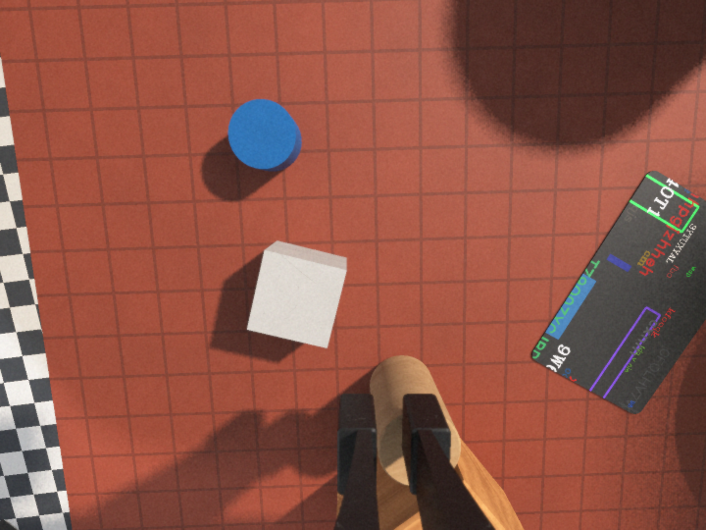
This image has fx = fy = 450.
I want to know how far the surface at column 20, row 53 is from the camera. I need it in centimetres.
Roughly 16.0cm
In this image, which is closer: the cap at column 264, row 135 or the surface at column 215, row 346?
The cap at column 264, row 135
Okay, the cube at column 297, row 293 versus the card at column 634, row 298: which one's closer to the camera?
The cube
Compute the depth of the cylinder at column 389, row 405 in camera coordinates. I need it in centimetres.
Roughly 14.5cm
